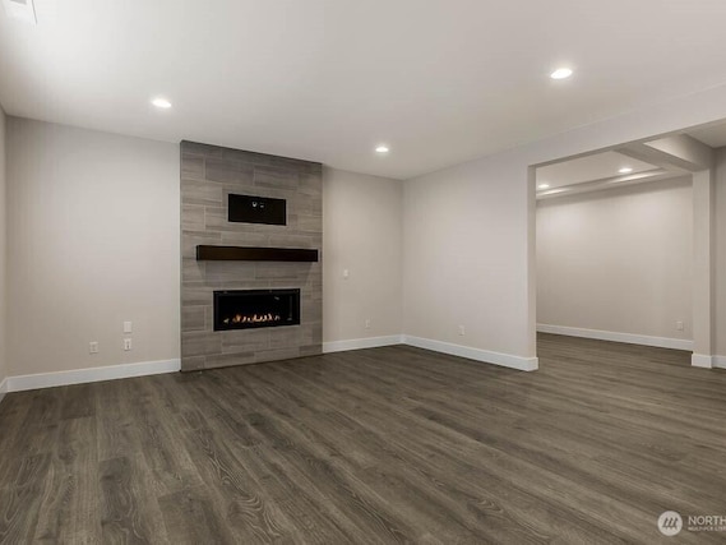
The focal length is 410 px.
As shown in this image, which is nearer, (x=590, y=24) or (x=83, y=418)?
(x=590, y=24)

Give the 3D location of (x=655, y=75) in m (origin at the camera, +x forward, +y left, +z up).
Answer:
(3.14, -2.28, 1.53)

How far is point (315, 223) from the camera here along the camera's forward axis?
599 cm

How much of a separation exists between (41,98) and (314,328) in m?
3.89

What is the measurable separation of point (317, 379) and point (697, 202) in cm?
532

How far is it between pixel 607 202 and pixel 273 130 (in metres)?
5.93

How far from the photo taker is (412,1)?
2.36 metres

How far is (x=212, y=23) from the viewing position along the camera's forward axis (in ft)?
8.58

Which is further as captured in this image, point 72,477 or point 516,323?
point 516,323

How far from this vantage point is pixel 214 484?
7.65ft

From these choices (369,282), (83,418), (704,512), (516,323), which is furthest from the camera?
(369,282)

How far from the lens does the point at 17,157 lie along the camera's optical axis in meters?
4.28

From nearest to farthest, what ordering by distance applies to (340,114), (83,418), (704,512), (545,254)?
(704,512) → (83,418) → (340,114) → (545,254)

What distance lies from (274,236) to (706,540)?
16.4ft

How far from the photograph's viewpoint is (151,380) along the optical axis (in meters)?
4.59

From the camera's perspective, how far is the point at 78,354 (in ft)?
14.9

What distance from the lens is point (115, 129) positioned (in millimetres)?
4604

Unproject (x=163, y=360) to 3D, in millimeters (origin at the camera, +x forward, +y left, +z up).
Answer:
(4965, 2363, -1048)

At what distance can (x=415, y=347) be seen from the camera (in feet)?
21.4

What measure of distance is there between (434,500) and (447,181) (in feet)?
15.8

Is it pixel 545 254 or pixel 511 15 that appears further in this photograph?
pixel 545 254

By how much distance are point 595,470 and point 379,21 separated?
3028 millimetres

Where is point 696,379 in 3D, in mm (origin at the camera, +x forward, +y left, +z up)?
(4426, -3677, -1183)
